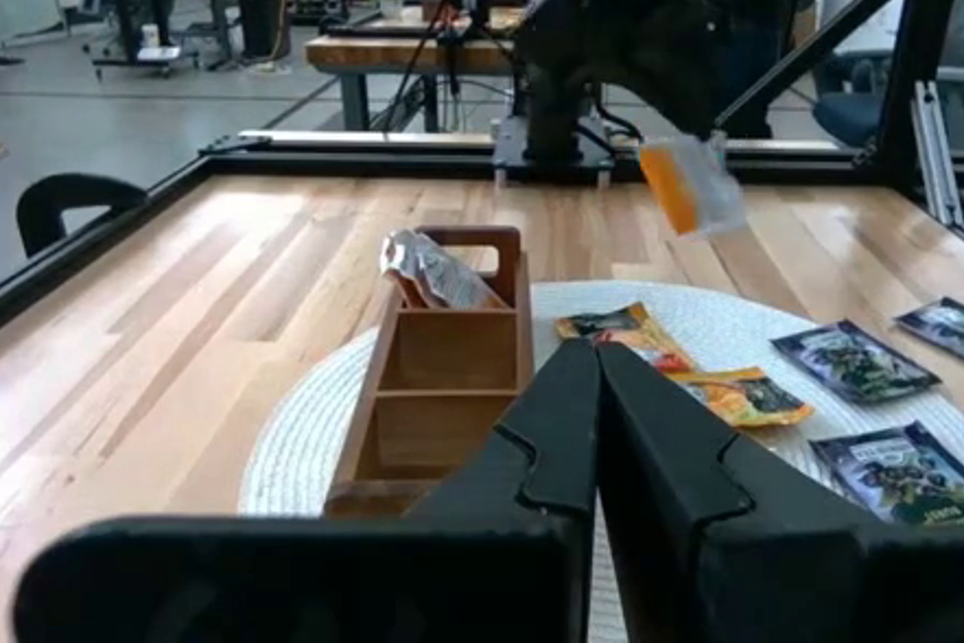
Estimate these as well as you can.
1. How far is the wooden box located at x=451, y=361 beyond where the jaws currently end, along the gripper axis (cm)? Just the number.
24.1
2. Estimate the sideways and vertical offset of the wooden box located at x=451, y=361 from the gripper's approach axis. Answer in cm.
left 5.9, down 12.8
